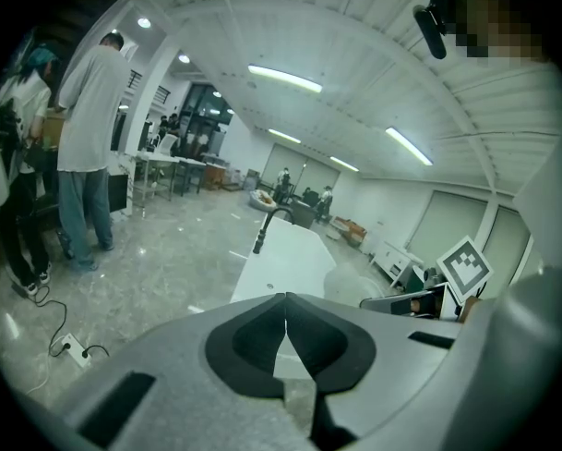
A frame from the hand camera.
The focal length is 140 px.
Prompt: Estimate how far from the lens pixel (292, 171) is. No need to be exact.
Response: 5.4 metres

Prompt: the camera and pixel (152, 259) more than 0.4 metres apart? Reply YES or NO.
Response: YES

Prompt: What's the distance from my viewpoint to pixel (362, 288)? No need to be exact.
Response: 0.2 metres

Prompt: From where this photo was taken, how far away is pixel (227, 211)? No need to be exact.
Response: 2.9 metres

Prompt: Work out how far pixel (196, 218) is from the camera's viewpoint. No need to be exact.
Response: 2.1 metres

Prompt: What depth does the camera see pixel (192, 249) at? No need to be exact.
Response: 1.4 metres

